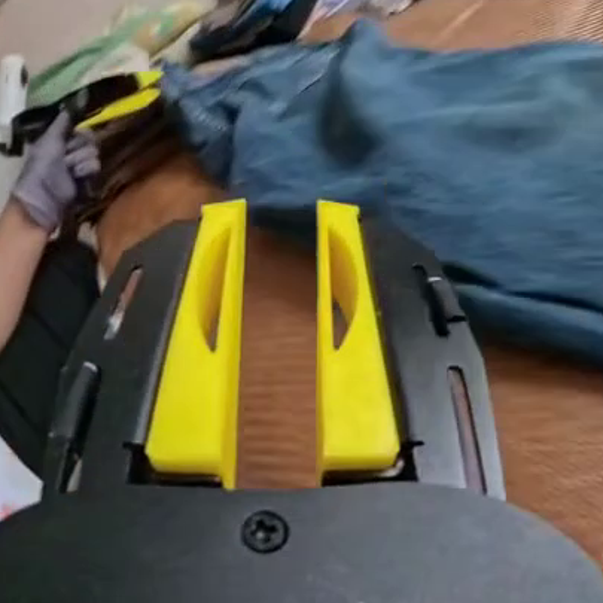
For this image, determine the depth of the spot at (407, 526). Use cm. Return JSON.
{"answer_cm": 5.3}
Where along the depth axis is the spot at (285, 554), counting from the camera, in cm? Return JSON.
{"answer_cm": 5.1}
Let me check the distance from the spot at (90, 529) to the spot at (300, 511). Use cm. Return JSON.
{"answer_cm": 2.9}
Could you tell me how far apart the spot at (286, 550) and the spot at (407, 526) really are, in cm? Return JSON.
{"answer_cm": 1.6}
